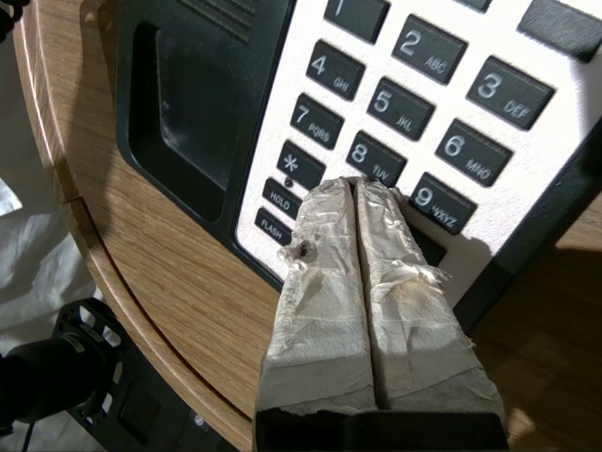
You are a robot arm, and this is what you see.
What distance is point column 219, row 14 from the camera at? Maybe 12.8 cm.
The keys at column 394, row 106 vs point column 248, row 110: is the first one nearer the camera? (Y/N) Y
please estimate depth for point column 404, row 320 Roughly 7.9 cm from the viewpoint.
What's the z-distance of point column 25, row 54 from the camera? Looks like 24.4 cm.
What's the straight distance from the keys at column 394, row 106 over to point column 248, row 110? It comes to 4.7 cm.
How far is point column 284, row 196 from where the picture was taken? Roughly 13.7 cm from the viewpoint.
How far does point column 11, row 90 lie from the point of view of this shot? I'd say 53.2 cm.
